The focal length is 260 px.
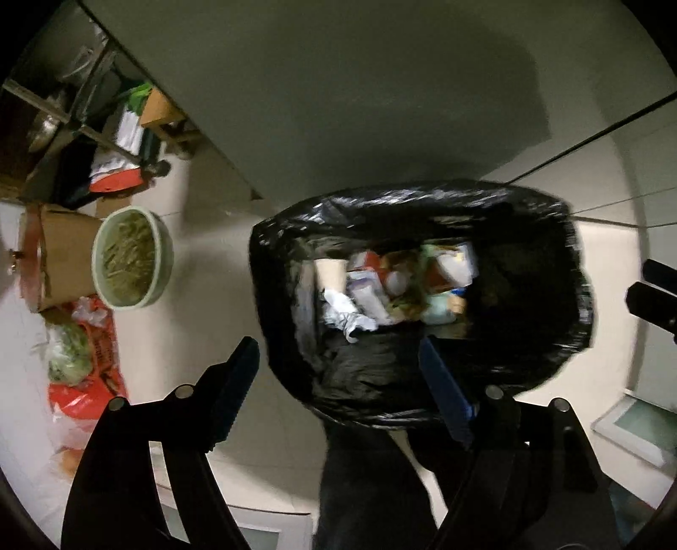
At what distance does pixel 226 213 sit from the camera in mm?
618

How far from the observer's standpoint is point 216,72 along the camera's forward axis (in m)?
0.110

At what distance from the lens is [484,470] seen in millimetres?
37

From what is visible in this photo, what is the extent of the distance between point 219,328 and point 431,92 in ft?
2.158

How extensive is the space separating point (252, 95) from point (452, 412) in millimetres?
212

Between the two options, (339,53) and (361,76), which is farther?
(361,76)

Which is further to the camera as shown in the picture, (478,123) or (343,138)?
(343,138)

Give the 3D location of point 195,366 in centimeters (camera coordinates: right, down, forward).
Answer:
(-40.2, 25.0, 61.0)

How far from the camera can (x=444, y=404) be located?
8.2 centimetres

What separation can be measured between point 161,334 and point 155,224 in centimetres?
31.3

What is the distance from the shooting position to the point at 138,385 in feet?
1.971

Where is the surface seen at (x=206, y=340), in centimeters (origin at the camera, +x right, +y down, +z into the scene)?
(-35.5, 17.1, 61.2)

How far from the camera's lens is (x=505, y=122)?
0.561 ft

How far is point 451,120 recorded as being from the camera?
0.186 meters

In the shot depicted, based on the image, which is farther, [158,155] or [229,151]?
[158,155]

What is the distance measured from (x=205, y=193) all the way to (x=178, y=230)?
0.126 m

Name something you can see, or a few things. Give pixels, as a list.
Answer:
- black bag (419, 383)

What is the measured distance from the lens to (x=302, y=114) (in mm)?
179
